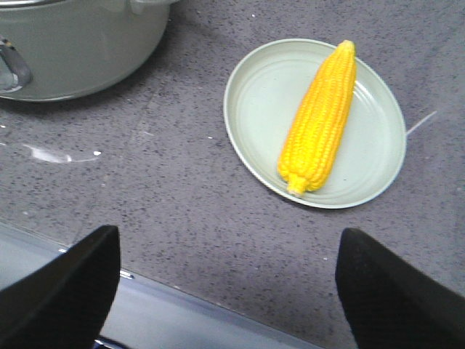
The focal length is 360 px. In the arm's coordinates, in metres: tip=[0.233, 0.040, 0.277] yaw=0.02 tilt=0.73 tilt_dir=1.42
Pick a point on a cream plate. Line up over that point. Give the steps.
Cream plate: pixel (269, 83)
Spot straight below the gripper: (189, 278)
Error right in the picture ≈ 0.075 m
Error up in the picture ≈ 0.208 m
Picture right, in the arm's axes = (cos(yaw), sin(yaw)) = (cos(0.02), sin(0.02)) = (1.000, 0.020)
Picture up, in the arm's axes = (-sin(yaw), cos(yaw)) = (-0.020, 1.000)
Move = error right × picture right + error up × picture up = 0.075 × (1.000, 0.020) + 0.208 × (-0.020, 1.000) = (0.071, 0.209) m
Target = tip + move = (0.233, 0.040) + (0.071, 0.209) = (0.304, 0.249) m
Distance to move = √(0.071² + 0.209²) = 0.221 m
Lined up to begin with (within 0.02 m)? 0.221 ≥ 0.02, so no
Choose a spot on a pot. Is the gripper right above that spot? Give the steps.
Pot: pixel (67, 49)
Spot straight below the gripper: (189, 278)
Error right in the picture ≈ -0.107 m
Error up in the picture ≈ 0.160 m
Picture right, in the arm's axes = (cos(yaw), sin(yaw)) = (cos(0.02), sin(0.02)) = (1.000, 0.020)
Picture up, in the arm's axes = (-sin(yaw), cos(yaw)) = (-0.020, 1.000)
Move = error right × picture right + error up × picture up = -0.107 × (1.000, 0.020) + 0.160 × (-0.020, 1.000) = (-0.110, 0.158) m
Target = tip + move = (0.233, 0.040) + (-0.110, 0.158) = (0.123, 0.198) m
Distance to move = √((-0.110)² + 0.158²) = 0.193 m
Lined up (within 0.02 m)? 0.193 ≥ 0.02, so no
